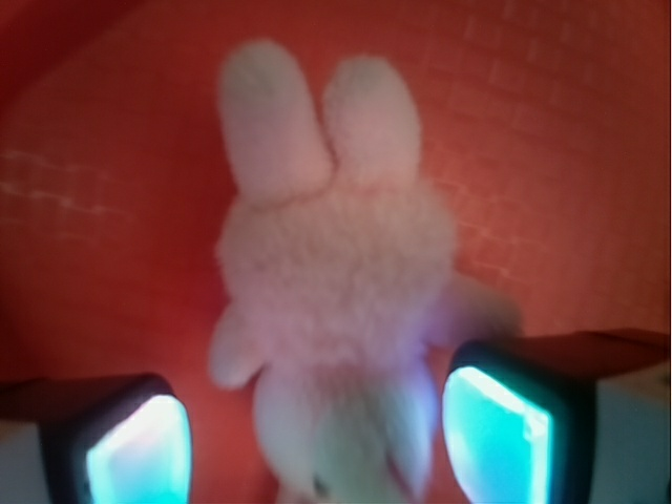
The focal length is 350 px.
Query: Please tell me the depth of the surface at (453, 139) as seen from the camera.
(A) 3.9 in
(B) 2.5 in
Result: A
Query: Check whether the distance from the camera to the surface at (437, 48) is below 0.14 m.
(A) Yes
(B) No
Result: A
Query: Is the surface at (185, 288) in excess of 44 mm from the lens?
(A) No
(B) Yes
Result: B
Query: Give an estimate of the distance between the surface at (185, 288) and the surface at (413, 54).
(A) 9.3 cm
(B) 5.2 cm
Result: A
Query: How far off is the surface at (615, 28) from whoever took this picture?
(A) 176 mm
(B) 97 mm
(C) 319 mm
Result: B
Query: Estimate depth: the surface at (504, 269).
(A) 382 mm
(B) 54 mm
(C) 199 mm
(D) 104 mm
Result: D
